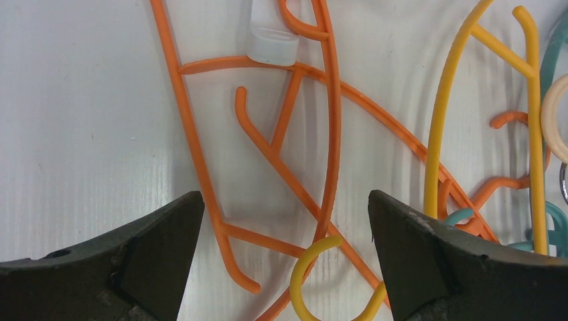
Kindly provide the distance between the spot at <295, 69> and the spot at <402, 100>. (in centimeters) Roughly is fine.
Close to 8 cm.
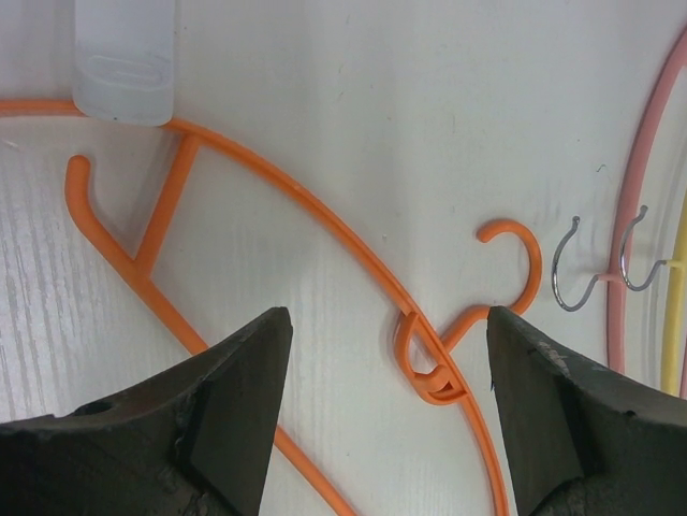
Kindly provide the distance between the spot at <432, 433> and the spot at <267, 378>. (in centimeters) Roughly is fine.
Close to 16 cm.
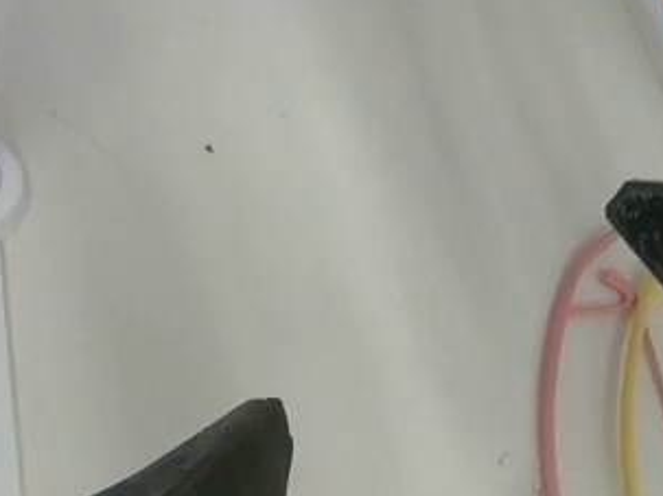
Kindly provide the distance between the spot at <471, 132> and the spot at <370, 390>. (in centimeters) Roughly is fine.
Close to 20 cm.
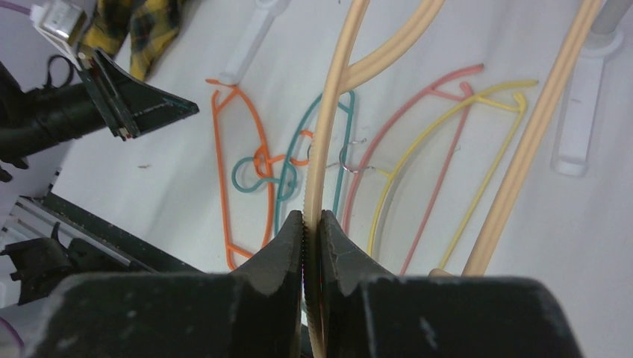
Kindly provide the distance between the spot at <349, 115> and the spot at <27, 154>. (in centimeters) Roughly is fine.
Close to 41 cm.
